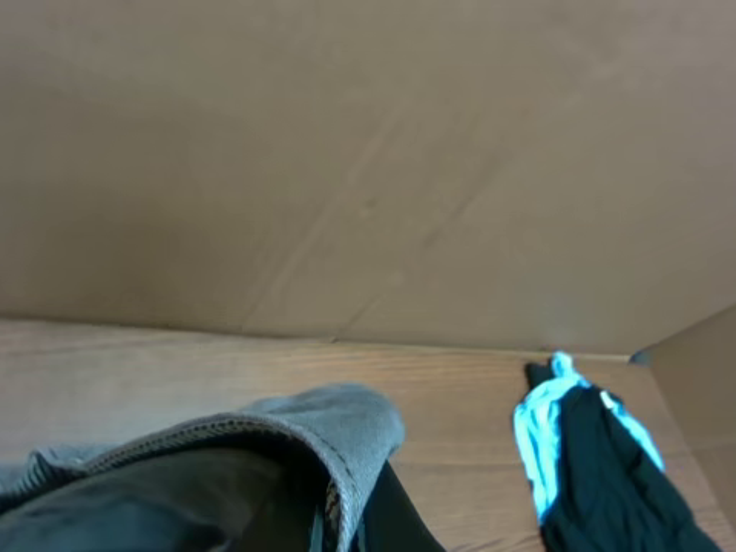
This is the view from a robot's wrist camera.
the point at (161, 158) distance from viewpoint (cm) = 35.5
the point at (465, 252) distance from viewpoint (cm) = 55.1
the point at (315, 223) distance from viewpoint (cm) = 45.4
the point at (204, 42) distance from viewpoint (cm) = 28.7
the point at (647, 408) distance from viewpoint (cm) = 92.5
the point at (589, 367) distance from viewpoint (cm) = 91.7
